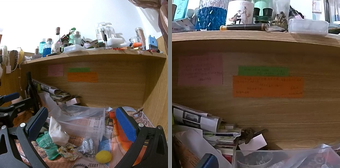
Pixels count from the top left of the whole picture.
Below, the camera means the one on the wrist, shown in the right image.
Operator: How far is the cluttered shelf seen at (277, 40) located from pixel (231, 22) in millimetres? A rough figure will do. Just the number.
Robot: 95
Operator: Tell me how far into the scene pixel (231, 22) sits, measured from the camera. Answer in millimetres. A rough figure will do. Just the number.
Robot: 290
Operator: need distance pixel (292, 52) to pixel (308, 20)
Answer in millimetres. A rough figure will do. Just the number.
Robot: 208
Operator: From the viewpoint of this shot, is the cluttered shelf seen at (277, 40) under 190 millimeters away?
Robot: No
Operator: Depth to pixel (308, 20), please. Answer in millimetres. A rough figure will do. Just the number.
Robot: 240
Operator: Depth of pixel (193, 112) from the viewer in millimetres? A rough figure will do. Just the number.
Robot: 358
